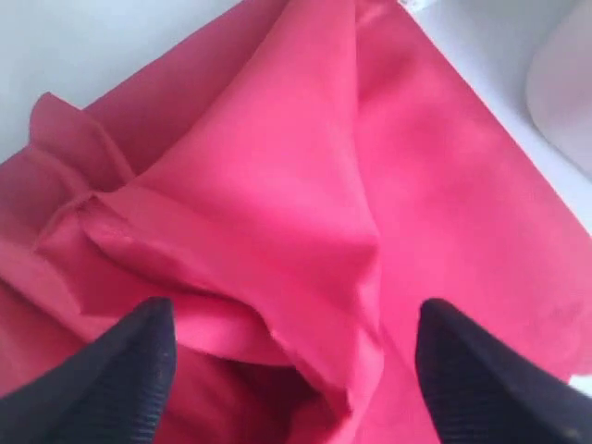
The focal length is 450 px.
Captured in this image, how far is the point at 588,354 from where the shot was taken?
26.9cm

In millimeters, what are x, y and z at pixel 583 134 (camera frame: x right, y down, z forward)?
(168, -40, 267)

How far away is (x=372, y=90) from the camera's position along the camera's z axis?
0.965 ft

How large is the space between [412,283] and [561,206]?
0.105 metres

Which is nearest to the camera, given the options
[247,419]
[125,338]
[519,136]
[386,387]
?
[125,338]

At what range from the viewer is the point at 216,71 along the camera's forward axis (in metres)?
0.293

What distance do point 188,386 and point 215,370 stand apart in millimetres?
14

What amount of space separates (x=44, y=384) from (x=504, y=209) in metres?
0.269

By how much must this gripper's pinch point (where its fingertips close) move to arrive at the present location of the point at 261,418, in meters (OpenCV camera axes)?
(-0.018, 0.073, 0.109)

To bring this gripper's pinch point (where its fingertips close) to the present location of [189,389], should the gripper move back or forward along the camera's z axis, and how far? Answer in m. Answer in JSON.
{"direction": "forward", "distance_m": 0.105}

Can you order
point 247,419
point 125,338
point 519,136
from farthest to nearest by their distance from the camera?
point 519,136, point 247,419, point 125,338

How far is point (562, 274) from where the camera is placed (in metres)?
0.276

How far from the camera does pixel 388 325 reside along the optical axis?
26.9cm

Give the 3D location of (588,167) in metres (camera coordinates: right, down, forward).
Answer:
(0.185, -0.022, 0.288)

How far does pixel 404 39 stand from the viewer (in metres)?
0.300

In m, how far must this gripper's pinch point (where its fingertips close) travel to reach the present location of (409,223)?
0.176

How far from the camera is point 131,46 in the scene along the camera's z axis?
29.2 cm

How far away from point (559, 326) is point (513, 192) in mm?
83

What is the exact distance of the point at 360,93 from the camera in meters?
0.293

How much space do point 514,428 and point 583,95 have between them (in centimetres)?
23.3

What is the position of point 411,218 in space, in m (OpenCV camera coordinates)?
(0.072, 0.009, 0.280)

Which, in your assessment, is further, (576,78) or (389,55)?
(389,55)

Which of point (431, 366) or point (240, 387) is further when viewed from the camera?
point (240, 387)

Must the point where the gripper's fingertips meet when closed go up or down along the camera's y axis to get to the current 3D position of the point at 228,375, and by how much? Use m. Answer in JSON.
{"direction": "down", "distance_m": 0.053}

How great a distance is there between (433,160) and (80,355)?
24.4 centimetres

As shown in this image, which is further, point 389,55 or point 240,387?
point 389,55

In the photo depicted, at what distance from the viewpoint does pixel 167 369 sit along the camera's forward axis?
113mm
